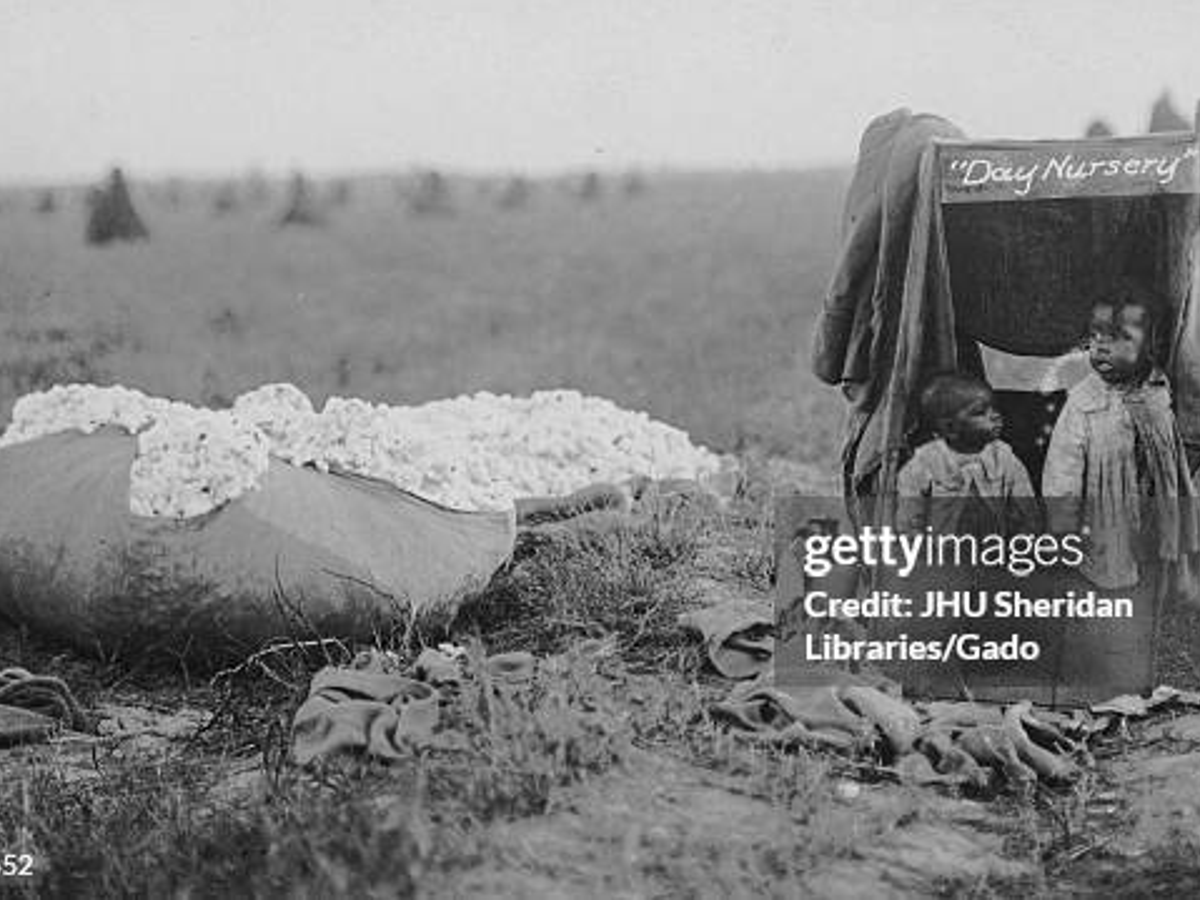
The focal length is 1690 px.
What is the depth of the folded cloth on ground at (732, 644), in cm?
530.9
